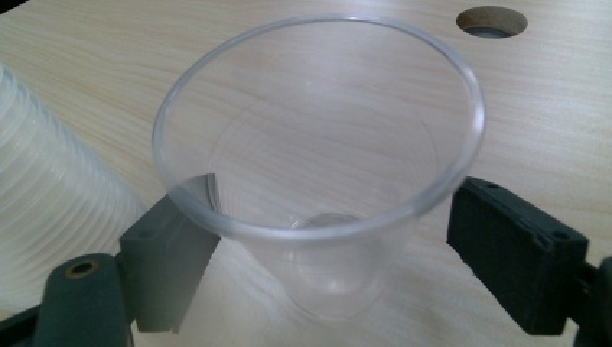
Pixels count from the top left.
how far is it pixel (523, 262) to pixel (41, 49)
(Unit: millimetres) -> 437
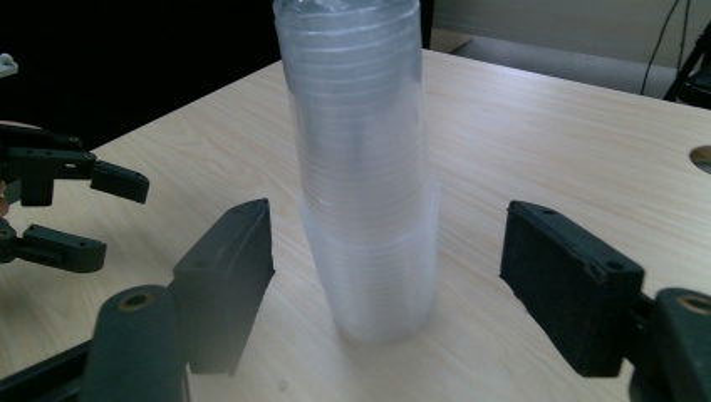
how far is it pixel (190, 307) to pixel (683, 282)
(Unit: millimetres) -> 294
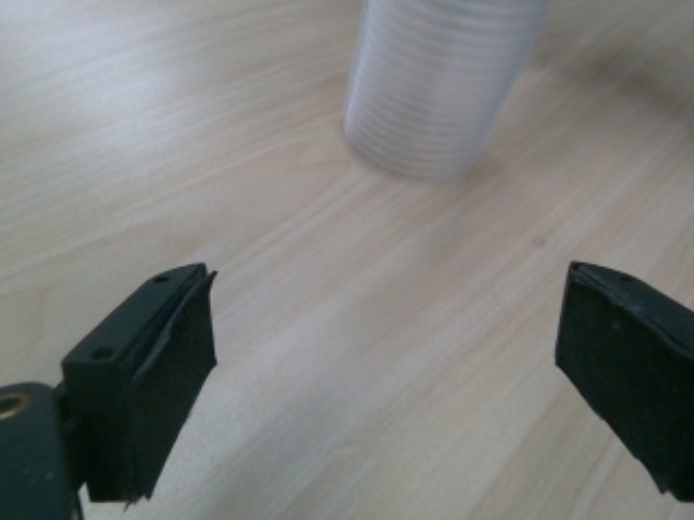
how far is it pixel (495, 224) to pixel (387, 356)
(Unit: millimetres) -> 86
